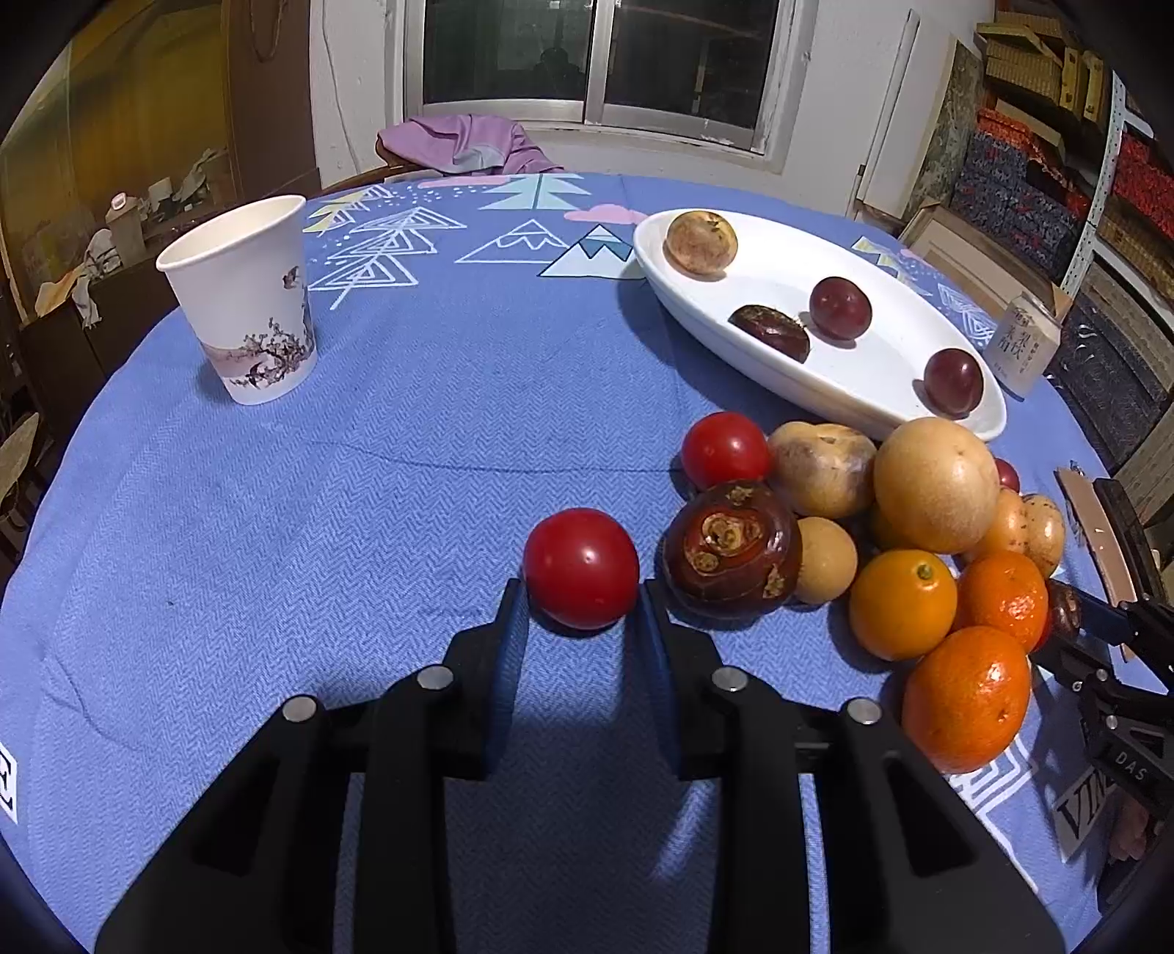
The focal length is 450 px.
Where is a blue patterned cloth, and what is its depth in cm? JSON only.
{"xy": [218, 561], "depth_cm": 11.9}
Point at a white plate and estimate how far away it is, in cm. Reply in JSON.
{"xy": [853, 395], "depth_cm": 14.5}
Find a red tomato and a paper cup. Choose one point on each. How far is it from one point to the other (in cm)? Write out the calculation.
Red tomato: pixel (580, 564), depth ≈ 10.9 cm
Paper cup: pixel (234, 273), depth ≈ 12.1 cm
Difference across the image ≈ 16.6 cm
Depth difference = 12.1 − 10.9 = 1.2 cm
Distance = √(difference across the image² + depth difference²) = √(16.6² + 1.2²) = 16.6 cm
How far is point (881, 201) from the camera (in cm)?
103.8
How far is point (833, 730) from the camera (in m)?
0.061
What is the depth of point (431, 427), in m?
0.169
